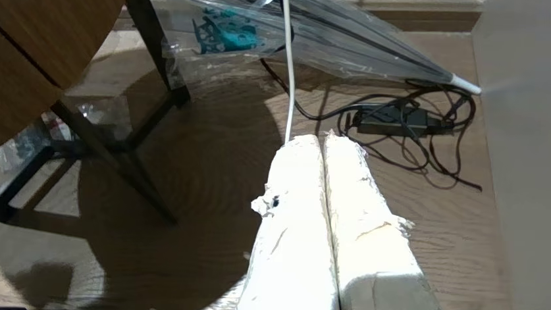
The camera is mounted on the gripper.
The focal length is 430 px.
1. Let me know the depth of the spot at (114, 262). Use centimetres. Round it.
51
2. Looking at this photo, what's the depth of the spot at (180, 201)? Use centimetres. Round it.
55
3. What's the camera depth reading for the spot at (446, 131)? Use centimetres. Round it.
56
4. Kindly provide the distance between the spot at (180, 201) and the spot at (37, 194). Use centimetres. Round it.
20
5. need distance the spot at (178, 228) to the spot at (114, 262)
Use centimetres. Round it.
9
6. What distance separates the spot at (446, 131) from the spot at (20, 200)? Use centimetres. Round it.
58
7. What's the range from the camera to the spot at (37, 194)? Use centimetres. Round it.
57
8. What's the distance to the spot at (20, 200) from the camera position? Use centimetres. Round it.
57
